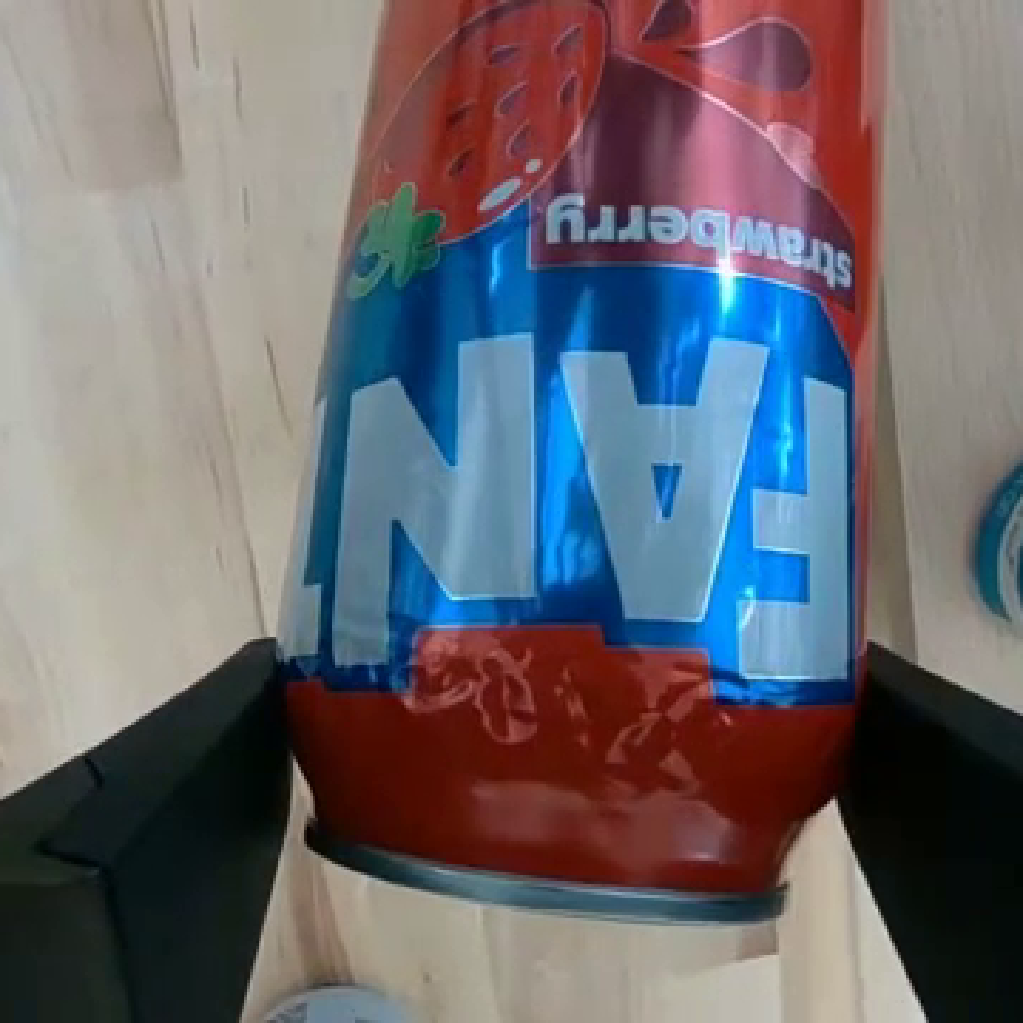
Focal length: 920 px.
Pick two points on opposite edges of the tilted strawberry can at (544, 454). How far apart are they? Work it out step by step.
True size ≈ 5.8 cm
Opposite edges: (314, 448), (868, 464)
Apparent size = sqrt((868 - 314)^2 + (464 - 448)^2) = 554 px
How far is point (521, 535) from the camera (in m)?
0.08
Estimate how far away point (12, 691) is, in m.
0.25
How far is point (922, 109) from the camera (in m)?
0.21
